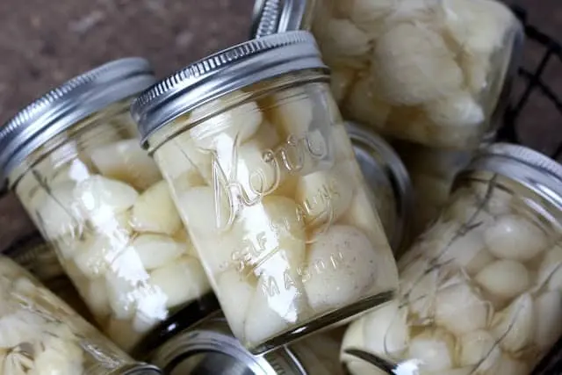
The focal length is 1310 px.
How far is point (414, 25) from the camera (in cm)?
65.8
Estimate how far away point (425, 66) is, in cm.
65.6
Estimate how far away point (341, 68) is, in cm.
67.6
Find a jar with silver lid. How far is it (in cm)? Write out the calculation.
Position in the image: (269, 190)
Edges: (213, 55), (324, 327)
Apparent span = √((324 − 213)² + (327 − 55)²) = 294 px
True span ≈ 13.0 cm
Depth = focal length × true span ÷ apparent span = 1310 × 13.0 ÷ 294 = 57.9 cm
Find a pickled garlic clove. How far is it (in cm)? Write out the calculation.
Position in the image: (340, 268)
Edges: (321, 311), (356, 228)
Apparent span = √((356 − 321)² + (311 − 228)²) = 90 px
True span ≈ 3.9 cm
Depth = focal length × true span ÷ apparent span = 1310 × 3.9 ÷ 90 = 56.8 cm
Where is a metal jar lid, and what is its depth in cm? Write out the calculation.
Position in the image: (224, 77)
Edges: (133, 114), (313, 40)
Apparent span = √((313 − 133)² + (114 − 40)²) = 195 px
True span ≈ 8.6 cm
Depth = focal length × true span ÷ apparent span = 1310 × 8.6 ÷ 195 = 57.8 cm
